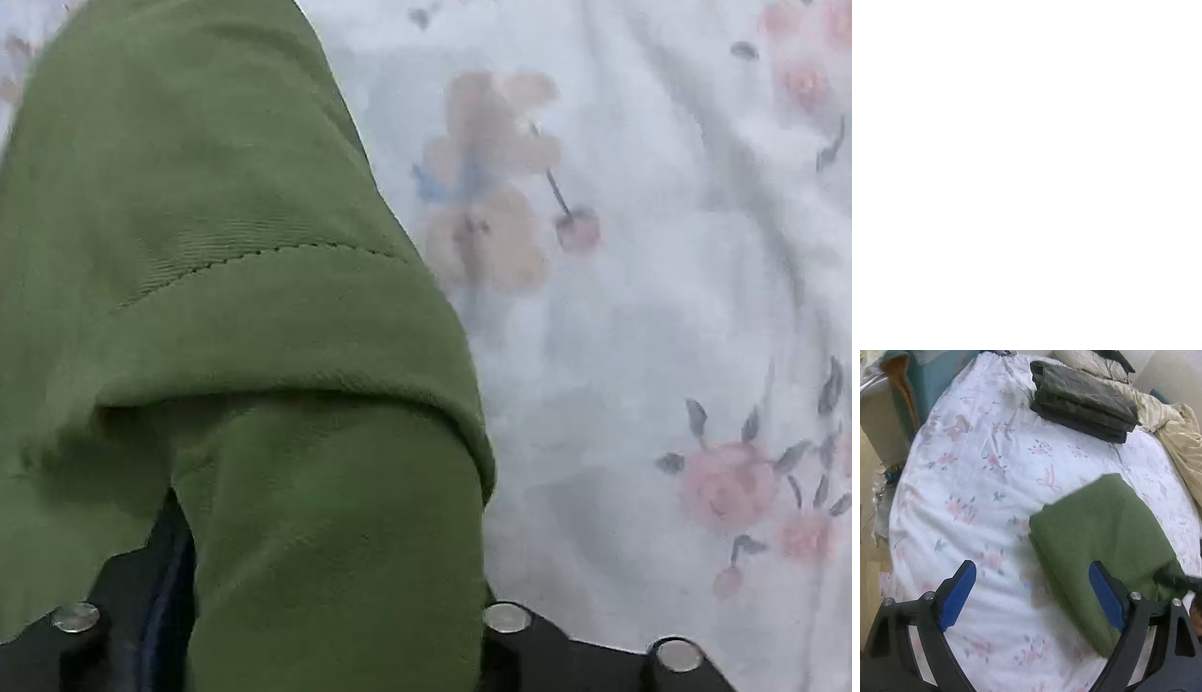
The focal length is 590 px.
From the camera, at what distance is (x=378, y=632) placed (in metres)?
0.071

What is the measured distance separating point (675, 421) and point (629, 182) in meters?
0.062

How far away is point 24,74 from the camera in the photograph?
1.190 ft

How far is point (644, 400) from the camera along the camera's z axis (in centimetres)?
13.9

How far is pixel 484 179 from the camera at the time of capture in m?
0.172

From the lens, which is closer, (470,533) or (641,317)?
(470,533)

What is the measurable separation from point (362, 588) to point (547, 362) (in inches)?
3.63

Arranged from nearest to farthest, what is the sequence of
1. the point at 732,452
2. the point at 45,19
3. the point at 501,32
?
the point at 732,452, the point at 501,32, the point at 45,19

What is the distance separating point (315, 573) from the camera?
0.074 metres

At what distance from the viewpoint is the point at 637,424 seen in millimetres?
138

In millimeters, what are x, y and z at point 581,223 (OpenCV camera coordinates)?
(43, -32, 154)

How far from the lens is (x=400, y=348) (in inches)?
3.60

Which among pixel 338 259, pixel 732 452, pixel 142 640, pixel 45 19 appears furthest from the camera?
pixel 45 19

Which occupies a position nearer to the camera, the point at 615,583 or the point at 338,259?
the point at 338,259

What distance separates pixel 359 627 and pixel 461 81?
6.53 inches

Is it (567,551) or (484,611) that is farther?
(567,551)

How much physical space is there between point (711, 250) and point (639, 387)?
3.9 cm

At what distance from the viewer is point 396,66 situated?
195 mm

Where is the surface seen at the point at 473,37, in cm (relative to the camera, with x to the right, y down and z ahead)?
(2.1, -10.3, 18.1)

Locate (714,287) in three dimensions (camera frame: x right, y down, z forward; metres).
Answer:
(0.072, -0.014, 0.134)

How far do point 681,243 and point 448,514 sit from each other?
0.317 feet

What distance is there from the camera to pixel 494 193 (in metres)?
0.169

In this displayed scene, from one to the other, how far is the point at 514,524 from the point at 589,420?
0.033 meters
